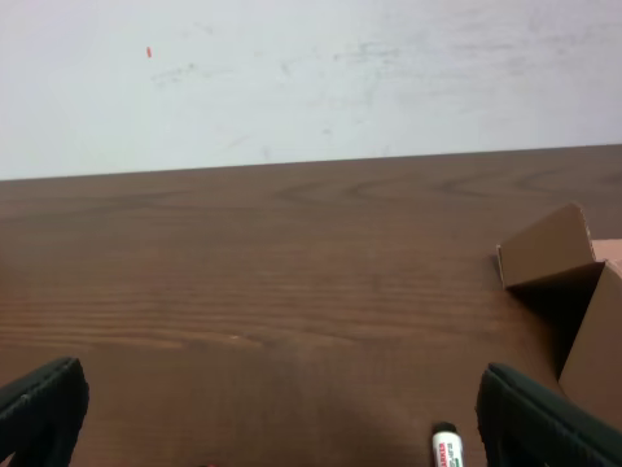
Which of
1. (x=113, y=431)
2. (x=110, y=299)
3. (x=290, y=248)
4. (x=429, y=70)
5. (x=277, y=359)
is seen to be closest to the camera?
(x=113, y=431)

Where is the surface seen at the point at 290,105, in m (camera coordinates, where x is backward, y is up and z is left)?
(-0.568, 0.172, 0.028)

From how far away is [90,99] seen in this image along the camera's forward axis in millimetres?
558

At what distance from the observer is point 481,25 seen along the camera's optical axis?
20.33 inches

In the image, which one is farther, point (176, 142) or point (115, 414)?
point (176, 142)

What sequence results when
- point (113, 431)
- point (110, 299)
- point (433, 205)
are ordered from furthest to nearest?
point (433, 205), point (110, 299), point (113, 431)

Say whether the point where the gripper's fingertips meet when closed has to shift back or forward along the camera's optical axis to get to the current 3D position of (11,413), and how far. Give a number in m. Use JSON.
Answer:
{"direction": "back", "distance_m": 0.028}

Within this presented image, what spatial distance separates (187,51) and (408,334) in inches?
17.13

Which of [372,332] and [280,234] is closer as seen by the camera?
[372,332]

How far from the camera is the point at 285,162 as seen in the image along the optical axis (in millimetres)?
616

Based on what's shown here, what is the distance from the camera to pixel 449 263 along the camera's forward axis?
0.40 metres

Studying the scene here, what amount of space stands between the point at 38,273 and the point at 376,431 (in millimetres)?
372

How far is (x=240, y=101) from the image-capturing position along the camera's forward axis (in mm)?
564

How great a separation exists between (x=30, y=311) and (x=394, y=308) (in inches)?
13.02

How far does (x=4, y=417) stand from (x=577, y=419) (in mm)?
94

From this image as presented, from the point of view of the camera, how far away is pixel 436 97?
0.56 meters

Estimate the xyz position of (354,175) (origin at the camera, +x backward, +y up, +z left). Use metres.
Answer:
(-0.573, 0.077, -0.057)

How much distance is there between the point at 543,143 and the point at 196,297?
0.51 metres

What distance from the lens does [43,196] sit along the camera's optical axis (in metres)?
0.58

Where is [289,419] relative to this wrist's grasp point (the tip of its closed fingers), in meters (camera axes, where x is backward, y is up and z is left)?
(-0.178, -0.087, 0.006)

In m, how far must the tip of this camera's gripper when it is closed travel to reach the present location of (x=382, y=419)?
0.20

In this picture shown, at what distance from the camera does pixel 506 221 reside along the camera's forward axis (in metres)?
0.46

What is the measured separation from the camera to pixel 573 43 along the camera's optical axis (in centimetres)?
53.0

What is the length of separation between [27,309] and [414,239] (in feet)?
1.25

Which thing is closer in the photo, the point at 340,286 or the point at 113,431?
the point at 113,431

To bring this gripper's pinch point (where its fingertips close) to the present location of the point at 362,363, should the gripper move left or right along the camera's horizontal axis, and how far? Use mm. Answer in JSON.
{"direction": "right", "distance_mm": 45}

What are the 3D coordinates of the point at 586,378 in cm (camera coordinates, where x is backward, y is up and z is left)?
(-25.4, -8.4, -15.9)
